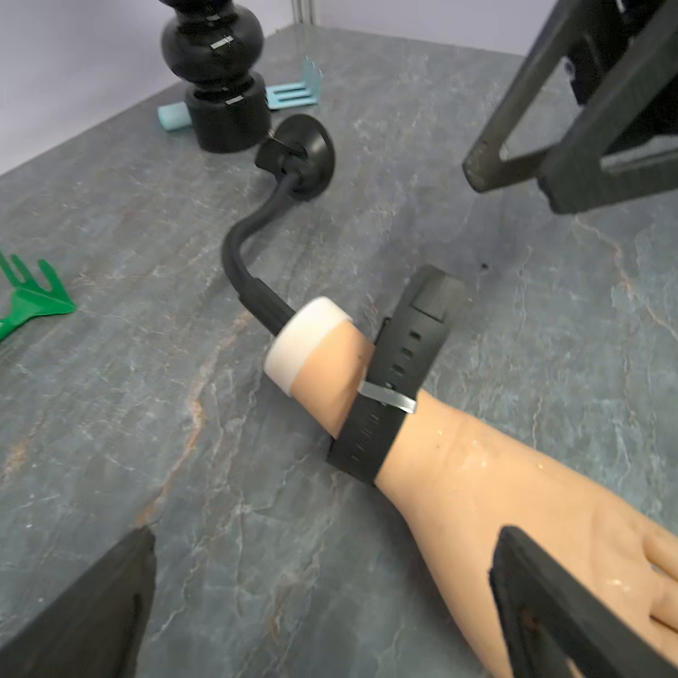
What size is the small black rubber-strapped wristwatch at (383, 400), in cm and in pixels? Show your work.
Physical size ≈ 8.6 cm
Endpoints: (350, 474), (442, 271)
Size in the image = sqrt((442 - 350)^2 + (474 - 271)^2) = 223 px
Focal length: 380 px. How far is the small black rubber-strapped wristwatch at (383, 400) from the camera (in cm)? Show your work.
Distance = focal length * physical size / size in the image = 380 * 8.6 / 223 = 14.7 cm
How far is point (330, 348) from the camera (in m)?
0.170
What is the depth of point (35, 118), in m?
0.487
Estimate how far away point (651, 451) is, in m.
0.203
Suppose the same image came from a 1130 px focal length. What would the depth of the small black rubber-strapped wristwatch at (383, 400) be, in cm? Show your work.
Distance = focal length * physical size / size in the image = 1130 * 8.6 / 223 = 43.6 cm
